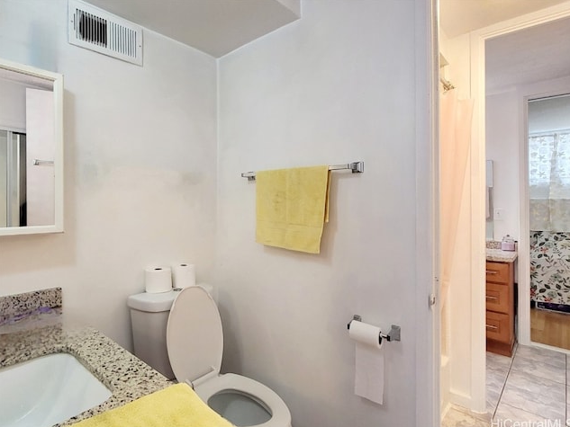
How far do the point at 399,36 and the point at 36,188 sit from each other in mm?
1572

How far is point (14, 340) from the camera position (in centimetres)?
112

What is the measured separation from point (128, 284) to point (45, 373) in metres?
0.57

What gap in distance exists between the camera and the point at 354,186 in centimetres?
134

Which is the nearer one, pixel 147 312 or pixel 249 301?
pixel 147 312

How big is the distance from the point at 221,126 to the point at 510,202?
2804mm

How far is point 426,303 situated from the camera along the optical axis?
115cm

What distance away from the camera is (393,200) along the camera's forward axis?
48.5 inches

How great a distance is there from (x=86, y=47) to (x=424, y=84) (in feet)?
4.82

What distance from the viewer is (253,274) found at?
1752 mm

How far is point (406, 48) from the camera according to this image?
3.96ft

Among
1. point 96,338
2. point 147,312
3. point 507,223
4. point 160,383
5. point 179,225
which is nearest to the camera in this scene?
point 160,383

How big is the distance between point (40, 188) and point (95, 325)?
660mm

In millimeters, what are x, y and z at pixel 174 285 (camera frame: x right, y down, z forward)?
(-595, 386, 1645)

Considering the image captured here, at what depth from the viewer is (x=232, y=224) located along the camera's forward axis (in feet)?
6.09

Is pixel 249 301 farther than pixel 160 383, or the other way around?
pixel 249 301

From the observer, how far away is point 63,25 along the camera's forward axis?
4.37 feet

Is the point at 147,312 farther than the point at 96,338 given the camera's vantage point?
Yes

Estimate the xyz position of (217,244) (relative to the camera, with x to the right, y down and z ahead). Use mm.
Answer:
(-428, 193, 1938)

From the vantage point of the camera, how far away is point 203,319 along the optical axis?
5.05 feet

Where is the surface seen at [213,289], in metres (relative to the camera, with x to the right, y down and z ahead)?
(-0.45, 0.48, 1.91)

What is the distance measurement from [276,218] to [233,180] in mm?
461

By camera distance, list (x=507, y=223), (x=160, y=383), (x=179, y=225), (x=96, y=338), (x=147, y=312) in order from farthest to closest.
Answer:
(x=507, y=223) → (x=179, y=225) → (x=147, y=312) → (x=96, y=338) → (x=160, y=383)
